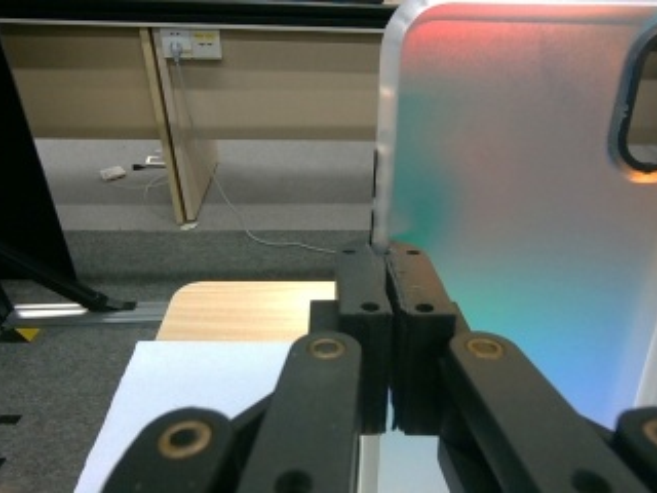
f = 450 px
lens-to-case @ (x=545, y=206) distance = 13.1 centimeters
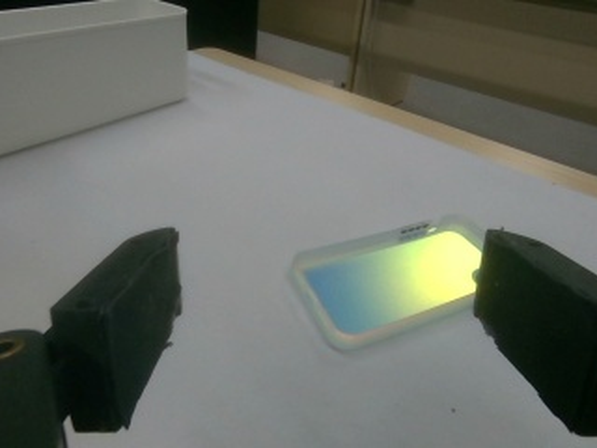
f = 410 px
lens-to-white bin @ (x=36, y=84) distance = 34.0 centimeters
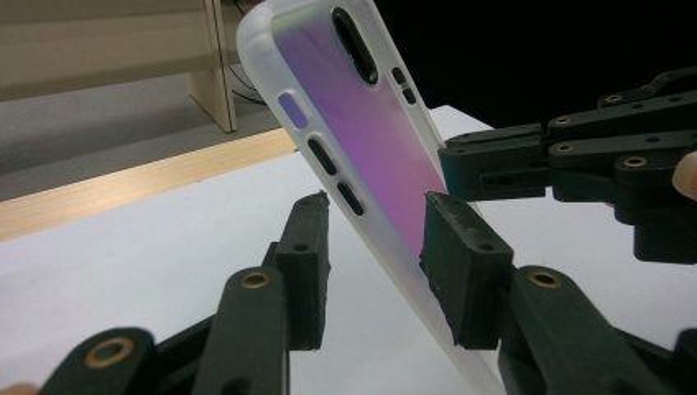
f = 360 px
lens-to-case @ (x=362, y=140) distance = 12.6 centimeters
